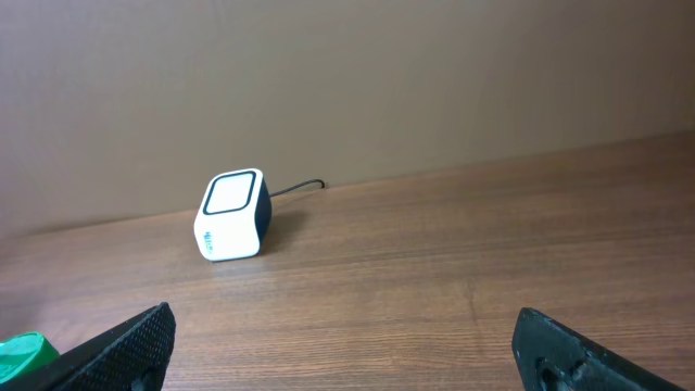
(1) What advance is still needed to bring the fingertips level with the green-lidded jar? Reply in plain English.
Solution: Along the tool axis, the green-lidded jar sits beyond the tool tip by 131 millimetres.
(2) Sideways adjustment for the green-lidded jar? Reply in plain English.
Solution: With respect to the gripper tips, the lateral displacement of the green-lidded jar is 258 millimetres left.
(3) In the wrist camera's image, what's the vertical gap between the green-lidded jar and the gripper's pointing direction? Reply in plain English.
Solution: In the gripper frame, the green-lidded jar's up/down displacement from the approach line is 163 millimetres down.
